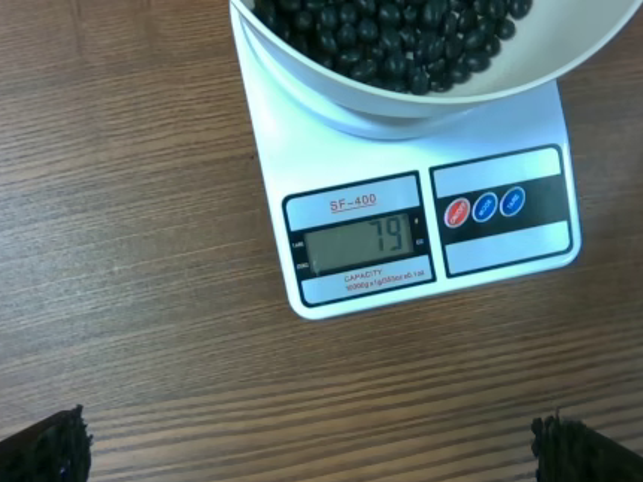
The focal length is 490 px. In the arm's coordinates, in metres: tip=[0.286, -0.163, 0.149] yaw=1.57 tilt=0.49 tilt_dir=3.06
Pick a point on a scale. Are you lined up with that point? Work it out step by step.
Scale: pixel (513, 249)
Going straight down, the gripper lands at: (309, 343)
Gap right in the image: about 0.102 m
Gap up in the image: about 0.049 m
Image right, in the arm's axes = (cos(yaw), sin(yaw)) = (cos(1.57), sin(1.57)) = (0.001, 1.000)
Image up, in the arm's axes = (-sin(yaw), cos(yaw)) = (-1.000, 0.001)
Move = gap right * image right + gap up * image up = 0.102 * (0.001, 1.000) + 0.049 * (-1.000, 0.001) = (-0.049, 0.102) m
Target = tip + move = (0.286, -0.163) + (-0.049, 0.102) = (0.237, -0.061) m
Distance to move = sqrt((-0.049)^2 + 0.102^2) = 0.113 m
Lined up (within 0.02 m)? 0.113 >= 0.02, so no
